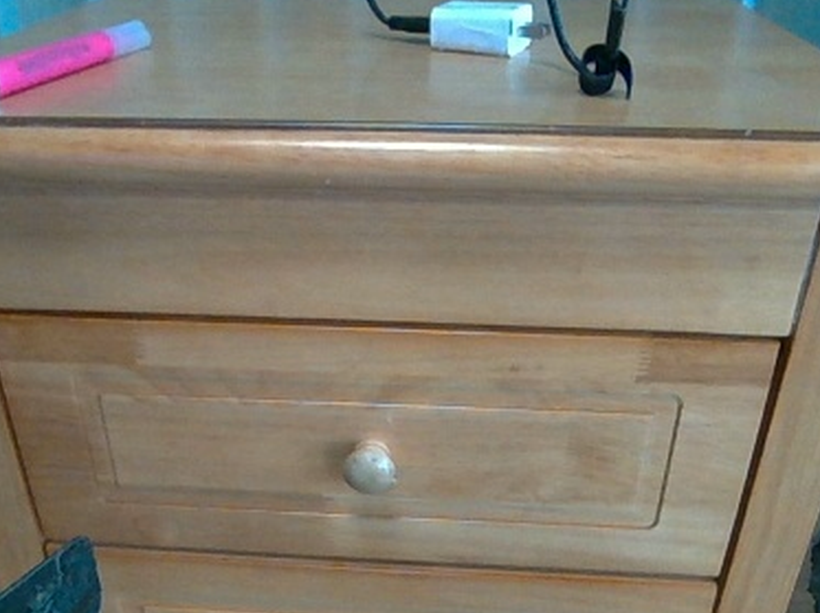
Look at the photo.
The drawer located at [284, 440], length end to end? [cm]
35.5 cm
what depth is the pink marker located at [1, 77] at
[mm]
361 mm
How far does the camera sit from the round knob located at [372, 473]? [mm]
414 mm
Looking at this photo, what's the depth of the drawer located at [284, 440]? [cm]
42.2 cm
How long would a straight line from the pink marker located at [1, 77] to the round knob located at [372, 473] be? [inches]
9.3 in
